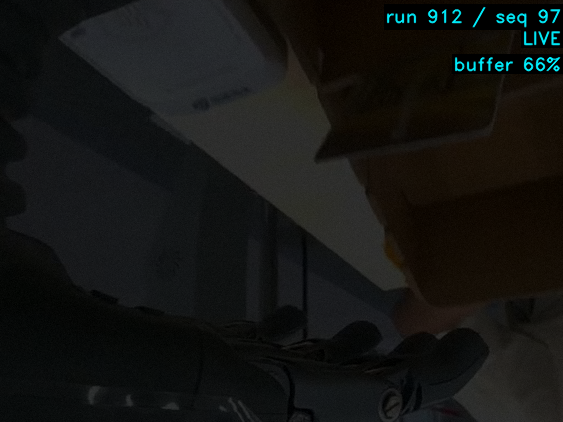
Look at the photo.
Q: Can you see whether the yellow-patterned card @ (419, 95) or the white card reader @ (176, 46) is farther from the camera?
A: the white card reader
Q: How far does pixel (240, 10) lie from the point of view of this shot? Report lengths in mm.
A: 221 millimetres
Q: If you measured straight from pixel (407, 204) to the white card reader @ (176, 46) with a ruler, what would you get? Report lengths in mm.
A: 139 millimetres
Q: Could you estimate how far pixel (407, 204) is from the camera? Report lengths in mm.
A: 255 millimetres
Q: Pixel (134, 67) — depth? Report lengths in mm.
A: 242 millimetres
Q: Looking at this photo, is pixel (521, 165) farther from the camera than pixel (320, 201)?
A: no
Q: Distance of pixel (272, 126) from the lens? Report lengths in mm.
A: 325 millimetres
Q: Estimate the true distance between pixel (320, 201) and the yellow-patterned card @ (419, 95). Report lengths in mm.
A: 286 millimetres
